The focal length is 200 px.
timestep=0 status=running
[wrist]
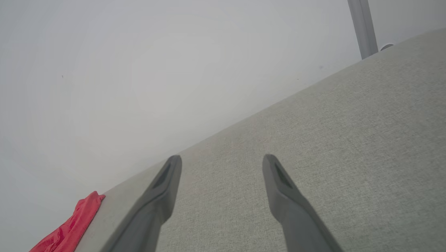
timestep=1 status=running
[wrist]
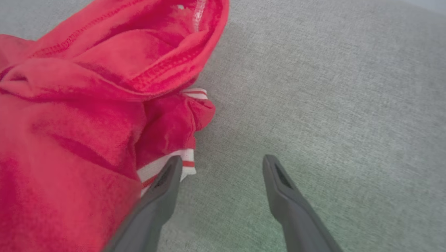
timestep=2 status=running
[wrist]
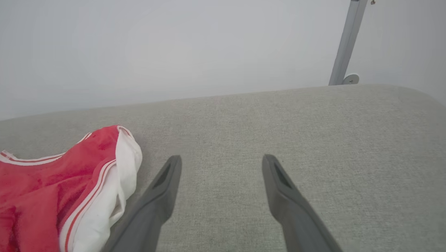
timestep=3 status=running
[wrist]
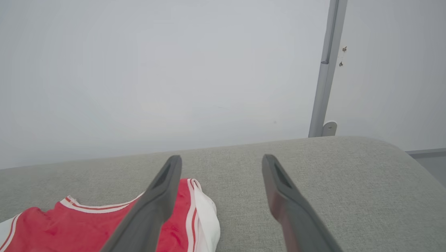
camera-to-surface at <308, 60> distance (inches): 18.9
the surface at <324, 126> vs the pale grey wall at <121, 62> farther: surface at <324, 126>
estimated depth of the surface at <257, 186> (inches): 12.7
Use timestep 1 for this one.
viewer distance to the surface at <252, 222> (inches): 5.2
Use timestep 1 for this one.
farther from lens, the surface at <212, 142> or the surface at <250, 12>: surface at <250, 12>
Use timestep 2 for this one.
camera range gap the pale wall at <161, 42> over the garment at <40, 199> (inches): 10.4
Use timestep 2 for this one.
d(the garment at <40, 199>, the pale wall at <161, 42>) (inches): 15.0
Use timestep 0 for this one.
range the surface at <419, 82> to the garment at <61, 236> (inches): 29.6
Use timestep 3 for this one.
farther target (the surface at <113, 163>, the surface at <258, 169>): surface at <113, 163>
